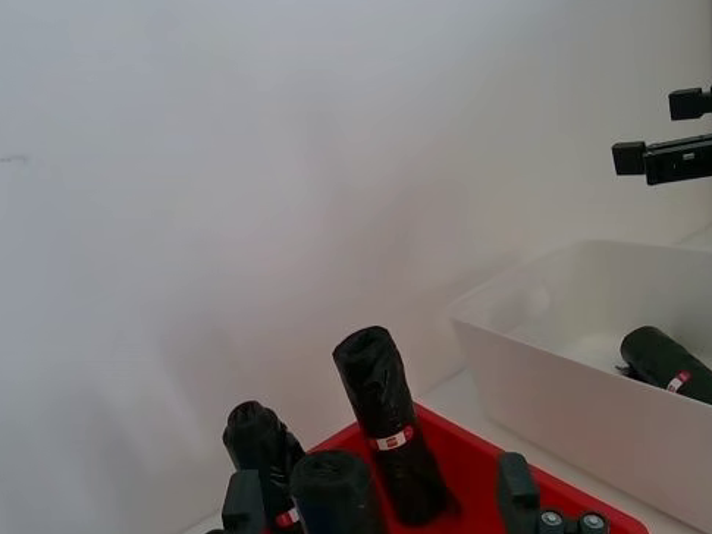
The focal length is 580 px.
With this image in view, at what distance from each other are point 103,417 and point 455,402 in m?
0.333

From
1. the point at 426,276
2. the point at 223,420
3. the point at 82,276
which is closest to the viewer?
the point at 82,276

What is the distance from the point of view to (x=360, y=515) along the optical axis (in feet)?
0.838

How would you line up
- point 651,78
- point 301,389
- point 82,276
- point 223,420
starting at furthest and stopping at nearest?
point 651,78 → point 301,389 → point 223,420 → point 82,276

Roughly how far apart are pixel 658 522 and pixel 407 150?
0.378m

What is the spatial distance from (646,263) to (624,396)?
218 mm

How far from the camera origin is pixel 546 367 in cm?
41.4

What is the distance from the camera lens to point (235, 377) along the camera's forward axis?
1.693 ft

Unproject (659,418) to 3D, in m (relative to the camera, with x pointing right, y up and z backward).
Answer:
(0.182, -0.091, -0.341)

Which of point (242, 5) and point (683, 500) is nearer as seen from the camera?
point (683, 500)

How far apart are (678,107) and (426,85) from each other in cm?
24.7

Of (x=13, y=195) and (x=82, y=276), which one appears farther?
(x=82, y=276)

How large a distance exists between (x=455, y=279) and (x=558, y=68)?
0.264 metres

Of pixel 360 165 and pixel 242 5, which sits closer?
pixel 242 5

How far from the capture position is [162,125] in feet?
1.516

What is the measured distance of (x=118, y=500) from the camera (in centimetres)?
47.7

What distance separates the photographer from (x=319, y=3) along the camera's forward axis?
1.681 feet

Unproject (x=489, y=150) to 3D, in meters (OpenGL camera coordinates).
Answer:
(0.142, 0.124, -0.622)

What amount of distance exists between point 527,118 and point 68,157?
1.511 feet

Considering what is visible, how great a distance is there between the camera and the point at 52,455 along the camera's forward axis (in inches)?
17.61

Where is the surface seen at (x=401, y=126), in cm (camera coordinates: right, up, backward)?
(4.4, 13.5, -56.7)

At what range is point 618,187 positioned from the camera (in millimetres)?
722

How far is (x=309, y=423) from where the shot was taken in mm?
559
